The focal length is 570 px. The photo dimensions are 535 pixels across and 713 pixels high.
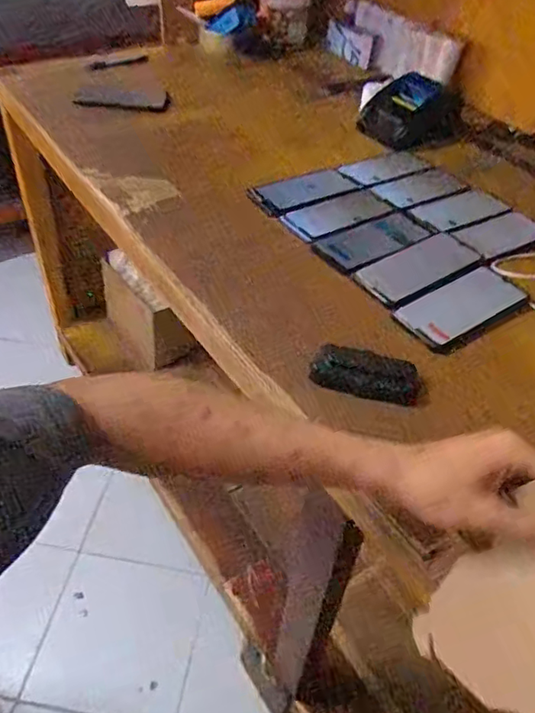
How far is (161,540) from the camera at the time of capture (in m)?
1.254

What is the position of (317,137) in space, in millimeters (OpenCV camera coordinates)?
(110, -483, 1268)

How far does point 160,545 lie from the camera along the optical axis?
1.250m

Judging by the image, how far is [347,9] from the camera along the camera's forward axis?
4.087ft

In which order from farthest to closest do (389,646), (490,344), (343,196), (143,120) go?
(143,120), (389,646), (343,196), (490,344)

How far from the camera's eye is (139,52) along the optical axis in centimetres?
122.8

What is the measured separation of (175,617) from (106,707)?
191mm

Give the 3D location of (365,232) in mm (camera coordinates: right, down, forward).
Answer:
(135, -171, 793)

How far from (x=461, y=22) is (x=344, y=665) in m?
1.187

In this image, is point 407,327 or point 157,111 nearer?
point 407,327

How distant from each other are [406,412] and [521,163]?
69.1cm

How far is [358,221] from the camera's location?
817 mm

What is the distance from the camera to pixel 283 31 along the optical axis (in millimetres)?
1310

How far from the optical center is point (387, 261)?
0.752m

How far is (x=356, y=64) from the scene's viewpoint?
4.464 feet

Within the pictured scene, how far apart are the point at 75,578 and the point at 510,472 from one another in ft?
3.653

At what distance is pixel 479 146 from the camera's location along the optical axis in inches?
41.77

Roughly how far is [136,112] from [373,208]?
515 millimetres

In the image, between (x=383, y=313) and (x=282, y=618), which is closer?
(x=383, y=313)

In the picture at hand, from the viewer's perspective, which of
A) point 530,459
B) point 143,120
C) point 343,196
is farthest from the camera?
point 143,120

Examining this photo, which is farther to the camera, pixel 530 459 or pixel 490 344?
pixel 490 344

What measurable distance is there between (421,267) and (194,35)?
1.011m

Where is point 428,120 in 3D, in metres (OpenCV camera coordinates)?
(0.299, -0.437, 1.066)
